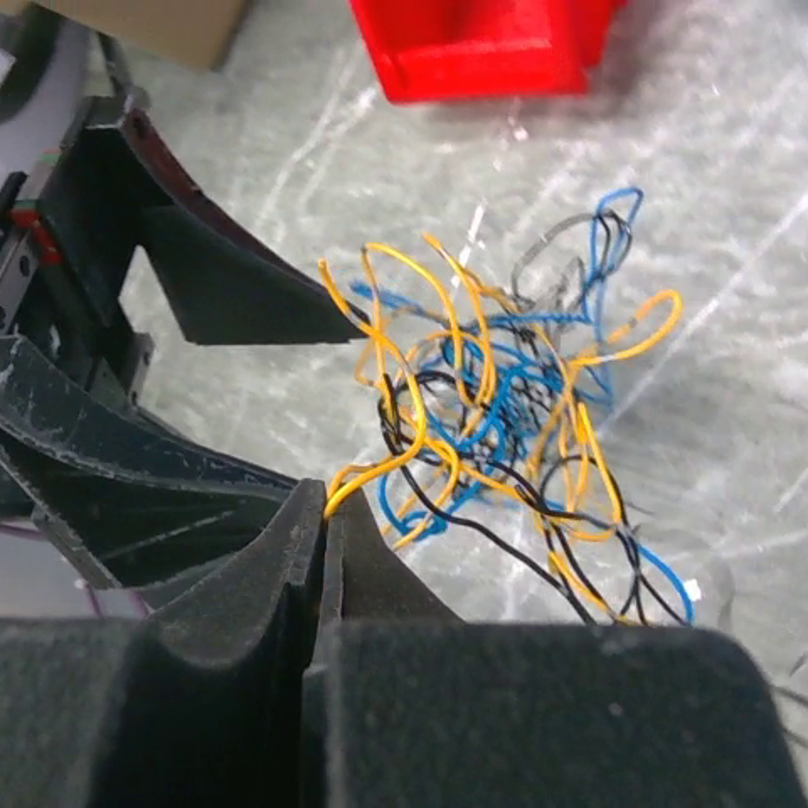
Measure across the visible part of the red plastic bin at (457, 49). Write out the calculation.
Physical size ≈ 12.0 cm
Opposite edges: (369, 51), (601, 51)
Apparent size = 601 - 369 = 232 px
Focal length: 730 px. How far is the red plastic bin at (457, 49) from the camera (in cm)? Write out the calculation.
Depth = focal length · physical size / apparent size = 730 · 12.0 / 232 = 37.8 cm
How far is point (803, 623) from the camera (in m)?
0.291
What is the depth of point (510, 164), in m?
0.393
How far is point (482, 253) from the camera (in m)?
0.400
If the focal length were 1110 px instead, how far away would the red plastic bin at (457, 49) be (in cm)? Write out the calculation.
Depth = focal length · physical size / apparent size = 1110 · 12.0 / 232 = 57.4 cm
